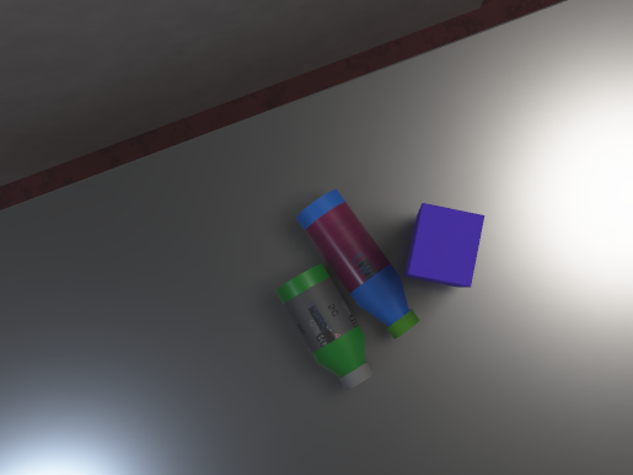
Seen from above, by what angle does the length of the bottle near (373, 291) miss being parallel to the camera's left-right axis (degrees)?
54 deg
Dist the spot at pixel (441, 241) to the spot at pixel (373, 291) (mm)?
107 mm
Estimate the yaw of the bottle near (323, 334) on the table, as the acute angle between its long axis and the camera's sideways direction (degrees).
60 deg
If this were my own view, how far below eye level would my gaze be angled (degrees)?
84 deg
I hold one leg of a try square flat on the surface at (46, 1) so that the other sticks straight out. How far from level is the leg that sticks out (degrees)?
0 deg
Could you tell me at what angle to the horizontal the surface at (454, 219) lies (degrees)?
0 deg
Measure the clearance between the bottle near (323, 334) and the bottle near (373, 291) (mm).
4 mm
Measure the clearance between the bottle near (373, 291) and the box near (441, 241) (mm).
4 mm
